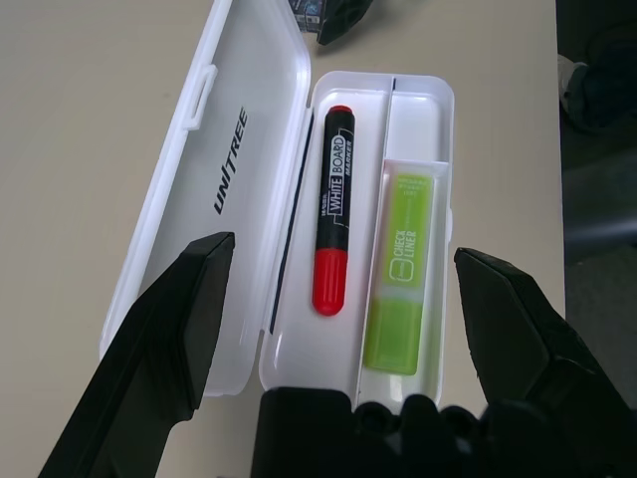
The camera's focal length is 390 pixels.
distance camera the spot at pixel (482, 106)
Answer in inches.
9.8 inches
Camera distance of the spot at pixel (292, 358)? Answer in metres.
0.199 metres
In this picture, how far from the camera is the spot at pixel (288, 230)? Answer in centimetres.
22.0 centimetres
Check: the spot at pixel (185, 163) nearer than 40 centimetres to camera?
Yes
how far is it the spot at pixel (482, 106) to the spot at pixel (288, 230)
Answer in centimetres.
14.7 centimetres
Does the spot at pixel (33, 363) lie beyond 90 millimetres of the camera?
Yes
